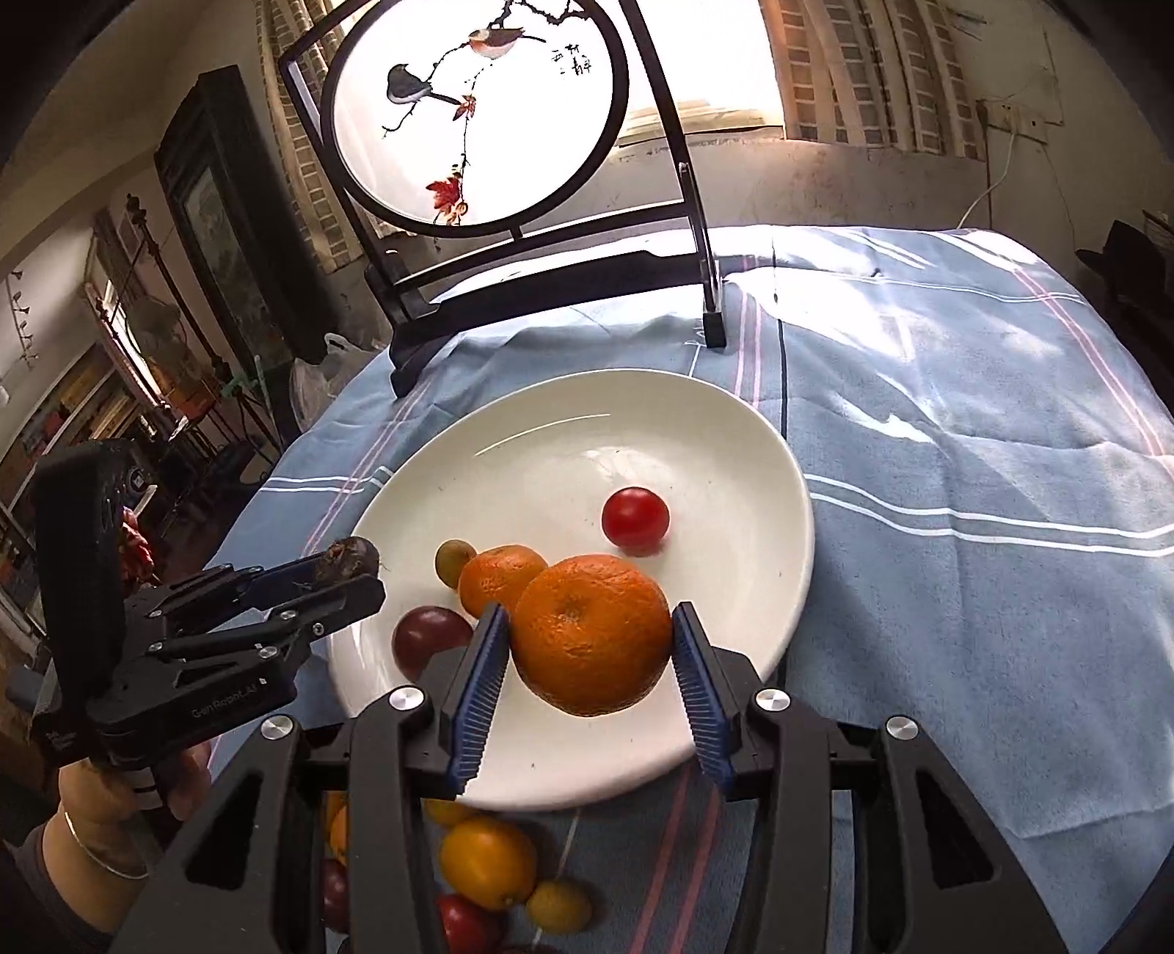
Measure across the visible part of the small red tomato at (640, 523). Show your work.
Physical size ~ 3.3 cm
Opposite edges: (606, 499), (663, 539)
Apparent size = sqrt((663 - 606)**2 + (539 - 499)**2) = 70 px
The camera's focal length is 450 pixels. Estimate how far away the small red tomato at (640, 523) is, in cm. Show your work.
Depth = focal length * physical size / apparent size = 450 * 3.3 / 70 = 21.2 cm
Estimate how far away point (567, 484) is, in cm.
26.9
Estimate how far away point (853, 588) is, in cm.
16.5
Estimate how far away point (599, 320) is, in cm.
43.3
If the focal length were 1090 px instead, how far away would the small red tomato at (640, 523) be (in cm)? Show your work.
Depth = focal length * physical size / apparent size = 1090 * 3.3 / 70 = 51.4 cm
